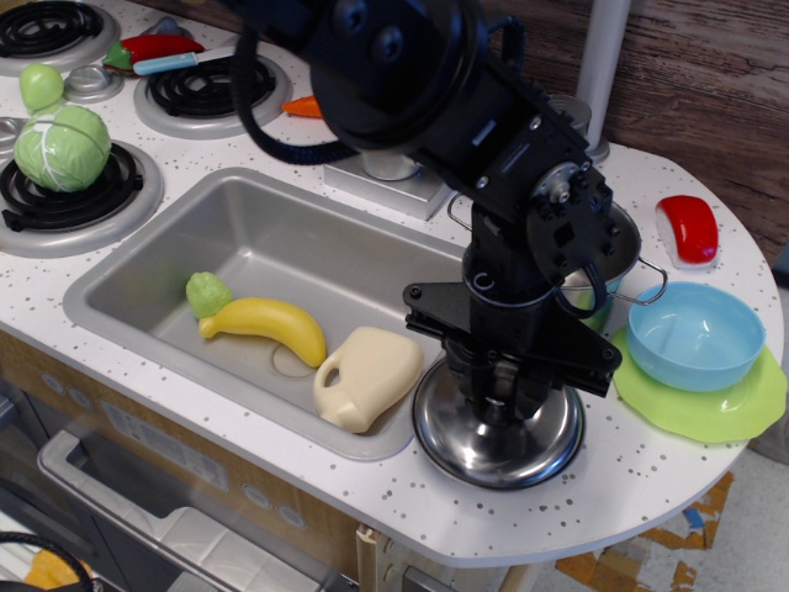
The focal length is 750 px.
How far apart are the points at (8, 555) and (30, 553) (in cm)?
0.8
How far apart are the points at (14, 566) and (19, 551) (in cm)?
0.5
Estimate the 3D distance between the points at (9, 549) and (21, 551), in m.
0.005
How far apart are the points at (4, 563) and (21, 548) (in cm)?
0.7
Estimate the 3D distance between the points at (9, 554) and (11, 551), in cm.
0.1
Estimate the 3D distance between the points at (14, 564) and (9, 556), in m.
0.004
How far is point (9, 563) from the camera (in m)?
0.266
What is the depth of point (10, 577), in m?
0.262
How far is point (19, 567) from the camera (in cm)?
26.5
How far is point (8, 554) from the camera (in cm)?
26.8
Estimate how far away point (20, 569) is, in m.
0.264
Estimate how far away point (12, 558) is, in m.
0.267
